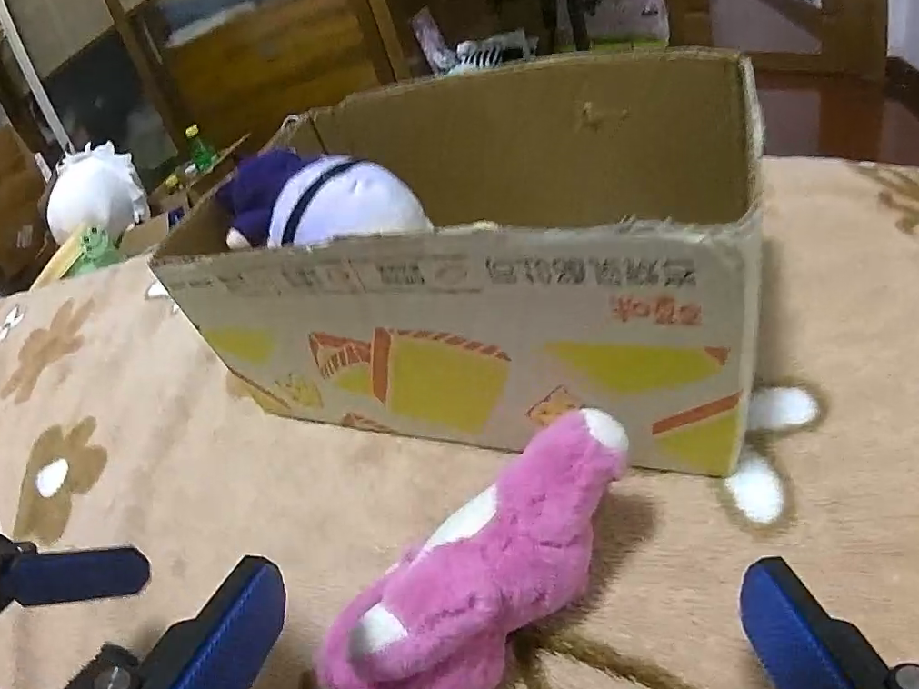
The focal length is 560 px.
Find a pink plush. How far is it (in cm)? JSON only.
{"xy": [416, 646], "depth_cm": 12.8}
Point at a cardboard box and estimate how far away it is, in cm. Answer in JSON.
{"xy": [618, 170], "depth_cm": 25.9}
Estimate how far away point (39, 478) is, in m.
0.30
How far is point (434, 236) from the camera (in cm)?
14.5
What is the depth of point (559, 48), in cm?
126.8
